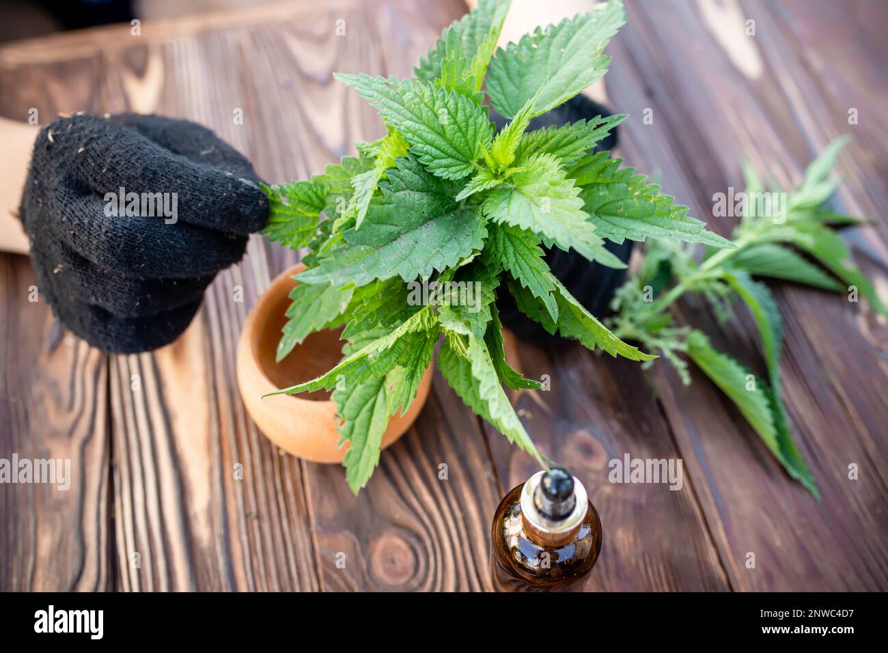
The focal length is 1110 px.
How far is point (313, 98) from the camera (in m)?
0.608
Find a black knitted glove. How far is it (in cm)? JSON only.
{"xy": [570, 262], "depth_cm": 49.0}
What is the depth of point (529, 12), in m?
0.565
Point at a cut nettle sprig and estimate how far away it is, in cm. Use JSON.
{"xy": [733, 281], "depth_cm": 53.2}
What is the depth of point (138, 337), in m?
0.495
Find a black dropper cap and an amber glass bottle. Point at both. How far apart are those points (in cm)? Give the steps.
Black dropper cap: pixel (556, 494), depth ≈ 40.3 cm
Amber glass bottle: pixel (544, 534), depth ≈ 41.8 cm
Difference in the image plane ≈ 1.8 cm
Depth difference = 41.8 − 40.3 = 1.5 cm
Straight-line distance = √(difference in the image plane² + depth difference²) = √(1.8² + 1.5²) = 2.3 cm
